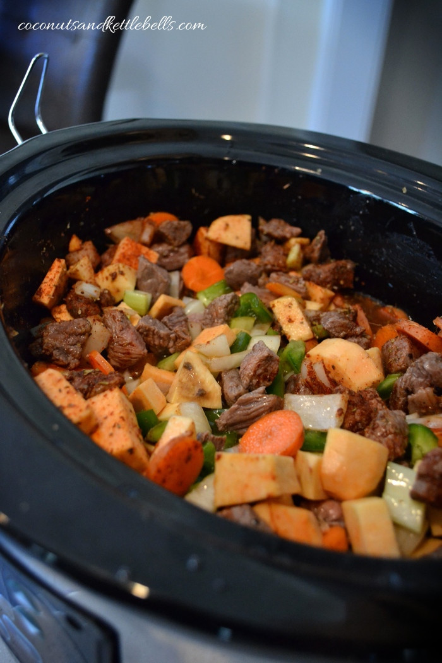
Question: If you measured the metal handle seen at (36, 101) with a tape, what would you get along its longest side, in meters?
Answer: 0.051m

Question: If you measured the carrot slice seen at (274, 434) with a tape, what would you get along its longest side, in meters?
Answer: 0.029m

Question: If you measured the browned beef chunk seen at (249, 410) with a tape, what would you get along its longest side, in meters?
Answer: 0.032m

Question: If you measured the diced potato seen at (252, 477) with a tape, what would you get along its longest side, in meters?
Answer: 0.032m

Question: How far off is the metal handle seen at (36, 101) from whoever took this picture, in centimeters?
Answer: 40.9cm

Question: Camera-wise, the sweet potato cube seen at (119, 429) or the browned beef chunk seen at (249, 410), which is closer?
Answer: the sweet potato cube

